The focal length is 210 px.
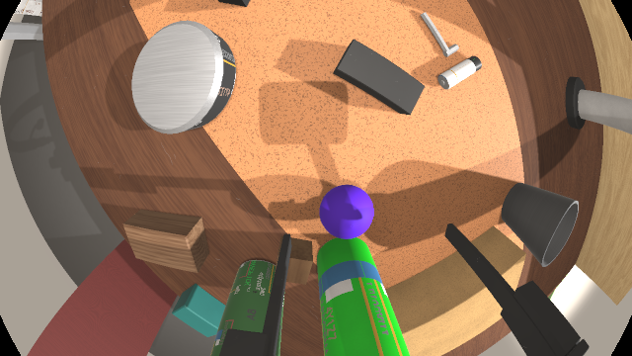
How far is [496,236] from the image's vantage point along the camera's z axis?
19.4 cm

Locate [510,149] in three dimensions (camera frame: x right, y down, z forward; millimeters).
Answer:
(228, -33, 177)

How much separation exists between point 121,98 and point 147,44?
0.084 meters

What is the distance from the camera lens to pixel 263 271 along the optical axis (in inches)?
7.32

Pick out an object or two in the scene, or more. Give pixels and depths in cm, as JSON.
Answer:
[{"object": "can", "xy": [355, 303], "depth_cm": 12.0}, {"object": "battery", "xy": [459, 72], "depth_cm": 13.8}, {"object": "hex key", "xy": [438, 37], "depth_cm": 13.5}, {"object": "block", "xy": [298, 260], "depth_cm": 17.0}, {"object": "ball", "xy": [346, 212], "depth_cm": 14.5}]

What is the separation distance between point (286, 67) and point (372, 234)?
0.552 ft

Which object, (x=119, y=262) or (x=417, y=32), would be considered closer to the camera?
(x=417, y=32)

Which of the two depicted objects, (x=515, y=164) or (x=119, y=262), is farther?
(x=119, y=262)

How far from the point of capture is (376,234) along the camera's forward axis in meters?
0.200

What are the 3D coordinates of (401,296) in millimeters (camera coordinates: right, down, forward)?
(99, 136, 208)

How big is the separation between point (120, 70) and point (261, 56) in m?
0.155

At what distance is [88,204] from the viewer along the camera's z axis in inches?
44.49

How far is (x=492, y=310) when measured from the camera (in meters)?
0.178

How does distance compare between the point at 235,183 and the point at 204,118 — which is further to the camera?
the point at 235,183

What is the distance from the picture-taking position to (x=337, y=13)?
134 millimetres

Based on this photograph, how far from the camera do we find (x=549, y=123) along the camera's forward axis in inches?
6.55

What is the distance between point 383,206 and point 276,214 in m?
0.098

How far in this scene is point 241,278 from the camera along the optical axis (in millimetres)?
177
